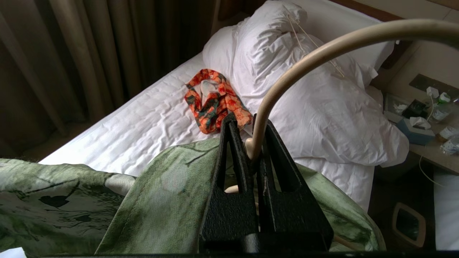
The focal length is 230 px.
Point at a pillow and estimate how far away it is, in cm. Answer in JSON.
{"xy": [304, 100], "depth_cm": 97.4}
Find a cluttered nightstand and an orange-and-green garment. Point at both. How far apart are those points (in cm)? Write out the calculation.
Cluttered nightstand: at (430, 143), depth ≈ 141.1 cm
Orange-and-green garment: at (215, 104), depth ≈ 106.0 cm
Offset in the image plane ≈ 132.5 cm
Depth offset = 141.1 - 106.0 = 35.1 cm
Distance = sqrt(offset in the image plane^2 + depth offset^2) = sqrt(132.5^2 + 35.1^2) = 137.1 cm
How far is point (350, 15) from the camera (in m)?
1.266
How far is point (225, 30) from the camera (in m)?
1.323
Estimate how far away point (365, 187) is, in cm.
102.6
